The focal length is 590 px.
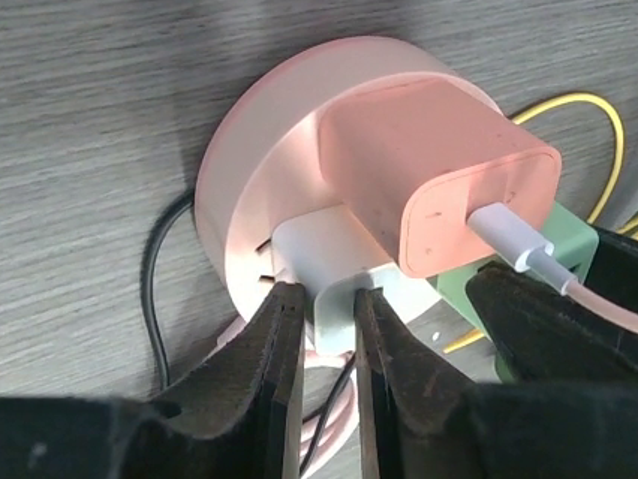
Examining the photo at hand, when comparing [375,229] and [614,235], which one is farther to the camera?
[614,235]

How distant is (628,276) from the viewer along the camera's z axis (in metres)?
0.151

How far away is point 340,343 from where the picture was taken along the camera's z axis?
0.152 meters

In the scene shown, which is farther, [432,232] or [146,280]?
[146,280]

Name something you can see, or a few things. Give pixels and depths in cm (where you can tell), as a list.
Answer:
- socket [258,144]: 15.2 cm
- white plug [333,252]: 14.8 cm
- green plug [562,252]
- pink charger [438,166]: 11.9 cm

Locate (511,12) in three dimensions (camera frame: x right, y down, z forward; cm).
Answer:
(6.5, -7.6, 19.2)

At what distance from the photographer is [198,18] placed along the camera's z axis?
5.95 inches

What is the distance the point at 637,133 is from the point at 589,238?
146 millimetres

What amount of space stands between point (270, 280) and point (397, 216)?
6.4cm

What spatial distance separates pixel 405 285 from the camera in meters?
0.159

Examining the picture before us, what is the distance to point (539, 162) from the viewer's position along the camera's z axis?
0.125m

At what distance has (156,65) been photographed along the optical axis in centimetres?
15.4

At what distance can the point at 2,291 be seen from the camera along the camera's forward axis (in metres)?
0.174

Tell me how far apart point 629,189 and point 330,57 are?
0.204 m

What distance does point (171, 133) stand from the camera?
0.549ft

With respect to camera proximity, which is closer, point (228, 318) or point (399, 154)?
point (399, 154)

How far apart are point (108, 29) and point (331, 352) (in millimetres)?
98

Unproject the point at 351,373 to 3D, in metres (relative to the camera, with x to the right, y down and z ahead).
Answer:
(0.015, 0.061, 0.269)
